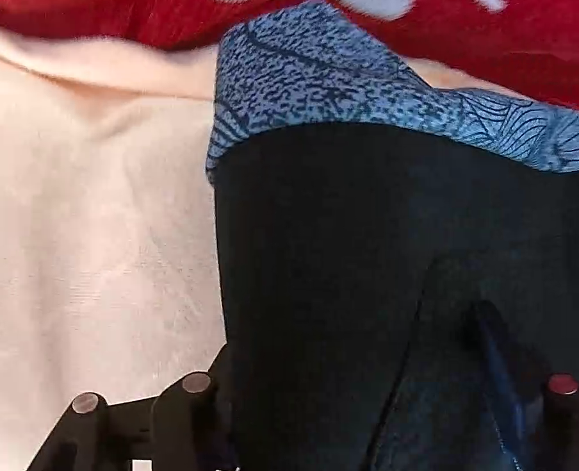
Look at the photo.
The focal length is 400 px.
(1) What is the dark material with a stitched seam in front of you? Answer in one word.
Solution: Fabric
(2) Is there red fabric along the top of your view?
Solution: Yes, there is.
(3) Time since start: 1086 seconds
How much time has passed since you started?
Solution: 1086 seconds have passed since I started.
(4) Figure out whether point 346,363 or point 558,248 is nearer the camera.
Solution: Point 346,363 is closer.
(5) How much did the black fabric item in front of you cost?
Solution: I can't tell its price from the photo.
